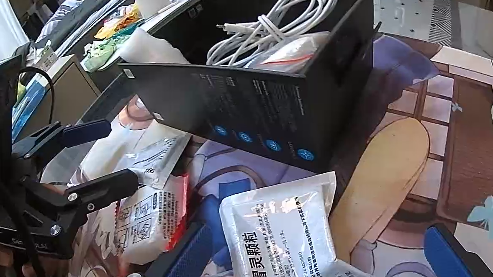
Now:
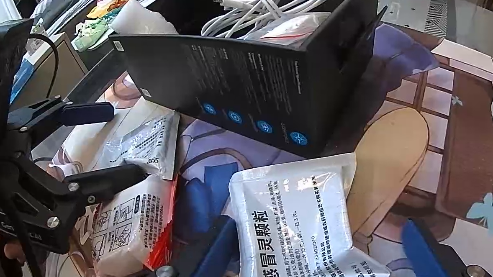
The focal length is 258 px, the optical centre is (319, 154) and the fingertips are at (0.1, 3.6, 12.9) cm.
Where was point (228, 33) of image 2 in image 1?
[233, 57]
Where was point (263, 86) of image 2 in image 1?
[268, 109]
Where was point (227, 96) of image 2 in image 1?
[236, 119]
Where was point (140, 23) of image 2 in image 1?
[148, 52]
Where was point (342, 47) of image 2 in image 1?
[340, 66]
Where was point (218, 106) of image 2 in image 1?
[228, 127]
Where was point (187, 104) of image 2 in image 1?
[199, 126]
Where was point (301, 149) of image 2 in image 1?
[309, 164]
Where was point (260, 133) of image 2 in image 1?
[269, 151]
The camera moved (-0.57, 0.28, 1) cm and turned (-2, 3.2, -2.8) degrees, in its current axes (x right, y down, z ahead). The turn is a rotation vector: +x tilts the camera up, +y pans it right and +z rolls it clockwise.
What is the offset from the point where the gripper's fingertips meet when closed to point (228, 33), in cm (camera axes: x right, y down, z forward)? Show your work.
Same point in image 1: (233, 57)
Lens distortion: too large to triangulate
Depth ≈ 15.8 cm
Right of the camera ≈ -6.4 cm
Down from the camera ≈ -8.5 cm
Offset = (right, down, depth) - fingertips = (-6.4, -8.5, 15.8) - (0.1, 3.6, 12.9) = (-6.5, -12.1, 2.9) cm
Would the fingertips close on that exact spot? no
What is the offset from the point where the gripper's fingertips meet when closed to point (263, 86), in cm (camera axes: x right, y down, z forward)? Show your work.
Same point in image 1: (268, 109)
Lens distortion: too large to triangulate
Depth ≈ 11.3 cm
Right of the camera ≈ -2.6 cm
Down from the camera ≈ -3.1 cm
Offset = (right, down, depth) - fingertips = (-2.6, -3.1, 11.3) - (0.1, 3.6, 12.9) = (-2.7, -6.7, -1.6) cm
Would the fingertips close on that exact spot? no
